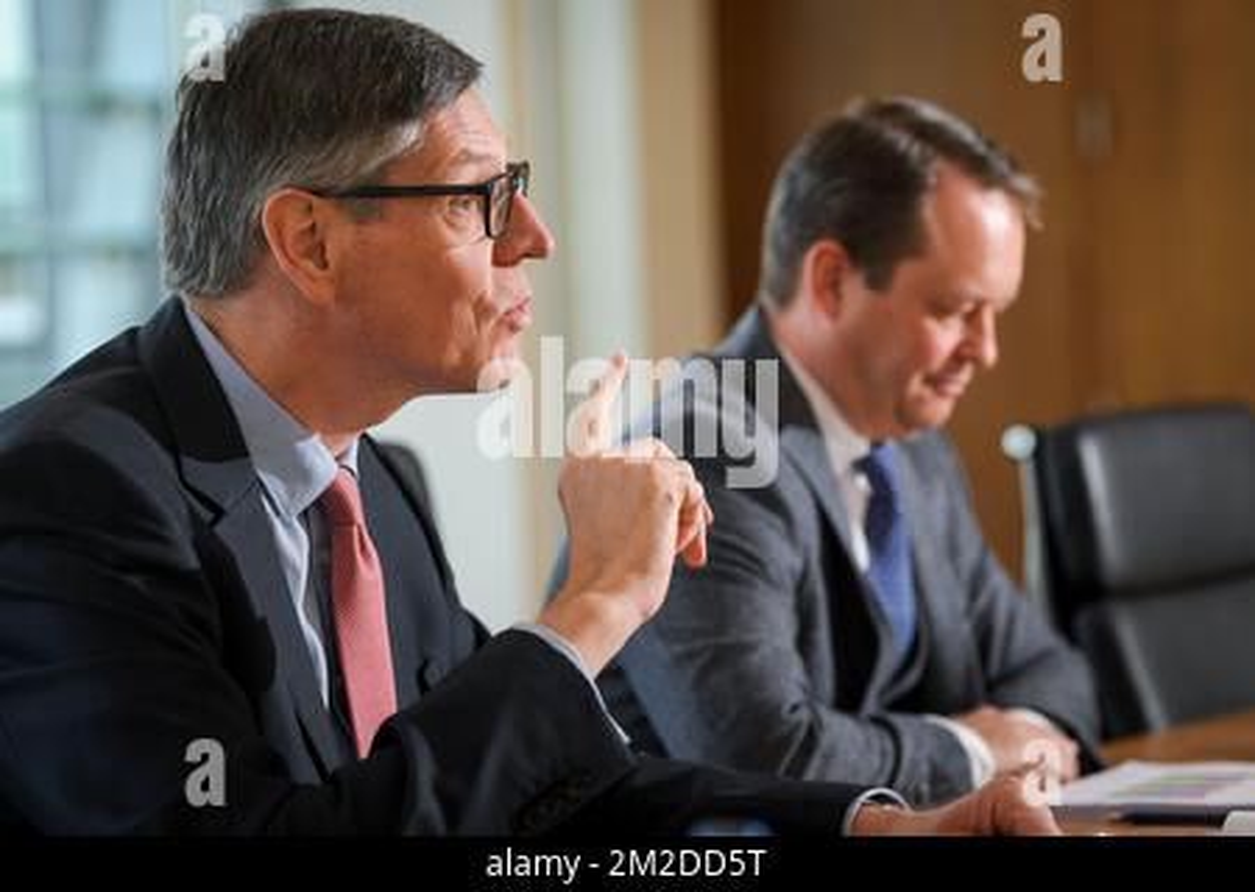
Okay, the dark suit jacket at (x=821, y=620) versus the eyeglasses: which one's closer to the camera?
The eyeglasses
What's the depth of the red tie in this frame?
2.20 metres
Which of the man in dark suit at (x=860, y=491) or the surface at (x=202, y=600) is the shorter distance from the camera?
The surface at (x=202, y=600)
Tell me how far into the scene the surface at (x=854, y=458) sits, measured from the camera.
2.93 metres
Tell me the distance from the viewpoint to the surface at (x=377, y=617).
2.22 metres
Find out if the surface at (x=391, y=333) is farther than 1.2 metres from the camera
Yes
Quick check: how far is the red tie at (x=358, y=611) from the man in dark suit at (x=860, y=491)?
0.85 metres
